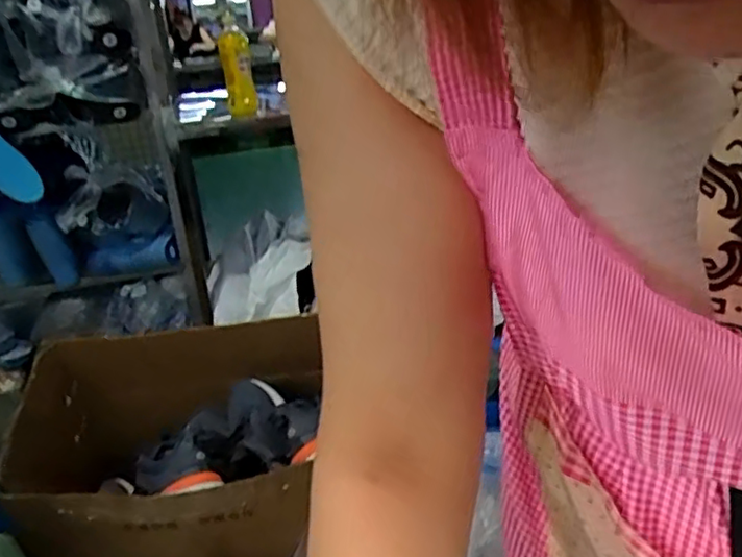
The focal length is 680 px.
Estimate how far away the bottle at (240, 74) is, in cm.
165.4
